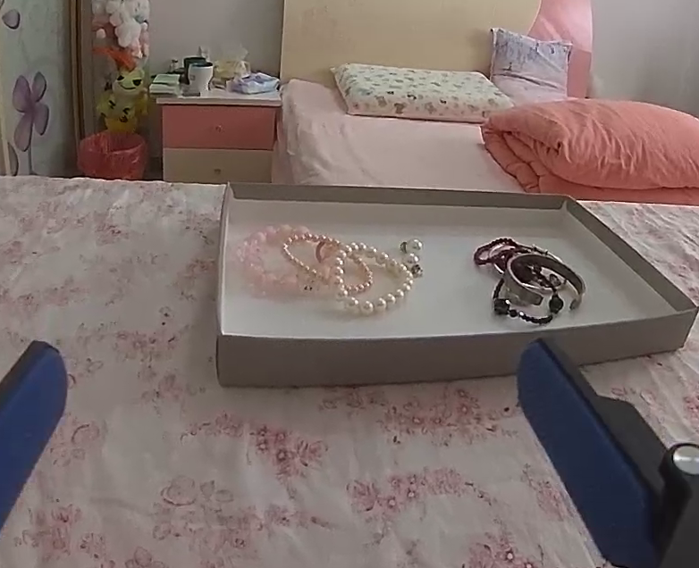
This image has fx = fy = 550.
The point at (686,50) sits 2.539 m from the camera.
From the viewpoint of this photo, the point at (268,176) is 2.080 m away.
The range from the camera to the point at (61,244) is 0.387 m.
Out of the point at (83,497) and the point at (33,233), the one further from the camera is the point at (33,233).
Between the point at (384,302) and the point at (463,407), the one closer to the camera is the point at (463,407).
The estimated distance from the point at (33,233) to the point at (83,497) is 0.269 m.
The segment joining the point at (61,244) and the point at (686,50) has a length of 3.329 m.
